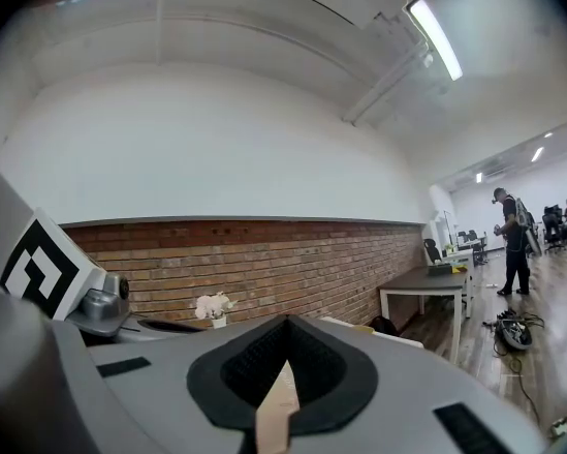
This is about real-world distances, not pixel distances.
The distance from the spot at [168, 124] to the spot at [346, 303] is 1942 mm.
Ranking the spot at [348, 176] and the spot at [175, 139] by depth, the farther comes out as the spot at [348, 176].
How much farther the spot at [346, 303] is than the spot at [168, 124] from the camera: 348 mm.
The distance separating the spot at [175, 139] and the spot at [348, 176] is roughly 1461 mm.
